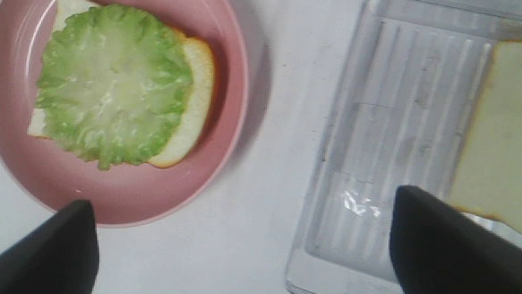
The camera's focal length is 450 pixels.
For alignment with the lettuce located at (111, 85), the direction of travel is left.
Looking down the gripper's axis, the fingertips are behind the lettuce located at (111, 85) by 20 cm.
